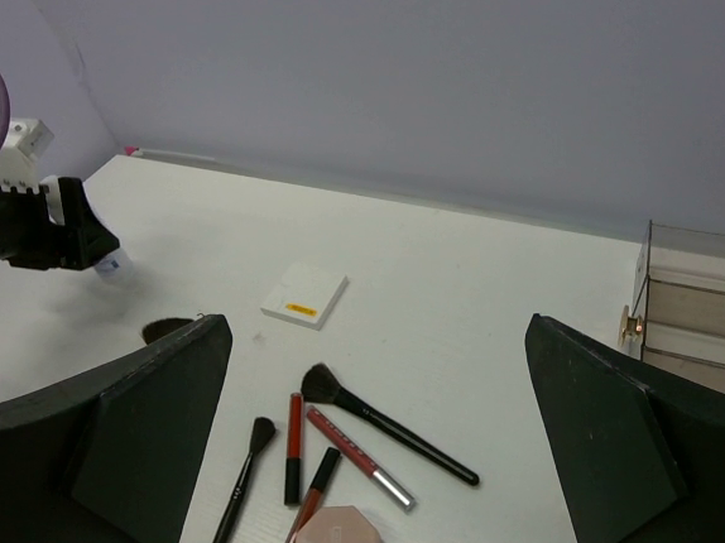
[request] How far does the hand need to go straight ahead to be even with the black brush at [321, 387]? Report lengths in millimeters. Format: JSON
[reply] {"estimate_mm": 139}
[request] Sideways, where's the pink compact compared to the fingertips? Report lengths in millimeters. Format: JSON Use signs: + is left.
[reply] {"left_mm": 28}
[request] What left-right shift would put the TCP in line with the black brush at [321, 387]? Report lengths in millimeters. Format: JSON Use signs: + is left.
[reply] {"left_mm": 53}
